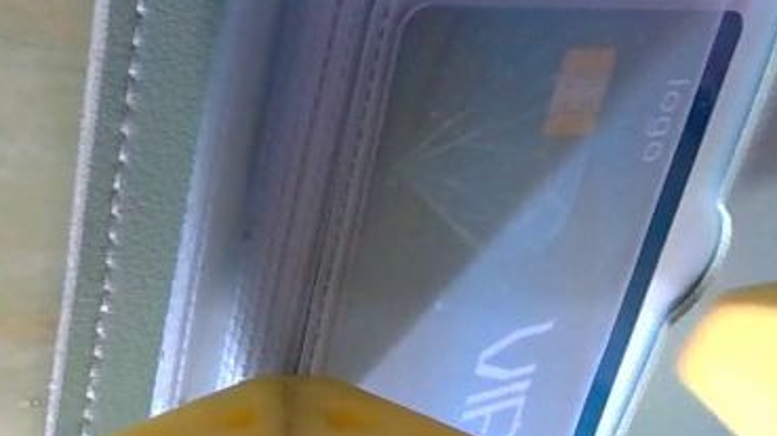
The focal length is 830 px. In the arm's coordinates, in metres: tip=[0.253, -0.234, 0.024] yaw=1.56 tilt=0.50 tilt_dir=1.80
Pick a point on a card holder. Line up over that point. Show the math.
Card holder: at (287, 211)
Where the gripper would land: (289, 369)
Offset right in the image: about -0.001 m
Offset up in the image: about 0.022 m
Image right, in the arm's axes = (cos(yaw), sin(yaw)) = (cos(1.56), sin(1.56)) = (0.011, 1.000)
Image up, in the arm's axes = (-sin(yaw), cos(yaw)) = (-1.000, 0.011)
Move = offset right * image right + offset up * image up = -0.001 * (0.011, 1.000) + 0.022 * (-1.000, 0.011) = (-0.022, -0.001) m
Target = tip + move = (0.253, -0.234) + (-0.022, -0.001) = (0.231, -0.235) m
Distance to move = sqrt((-0.022)^2 + (-0.001)^2) = 0.022 m
Lined up before the move (within 0.02 m)? 0.022 >= 0.02, so no
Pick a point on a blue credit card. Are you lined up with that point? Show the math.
Blue credit card: at (540, 142)
Where the gripper would land: (289, 369)
Offset right in the image: about 0.030 m
Offset up in the image: about 0.024 m
Image right, in the arm's axes = (cos(yaw), sin(yaw)) = (cos(1.56), sin(1.56)) = (0.011, 1.000)
Image up, in the arm's axes = (-sin(yaw), cos(yaw)) = (-1.000, 0.011)
Move = offset right * image right + offset up * image up = 0.030 * (0.011, 1.000) + 0.024 * (-1.000, 0.011) = (-0.024, 0.030) m
Target = tip + move = (0.253, -0.234) + (-0.024, 0.030) = (0.229, -0.204) m
Distance to move = sqrt((-0.024)^2 + 0.030^2) = 0.038 m
Lined up (within 0.02 m)? 0.038 >= 0.02, so no
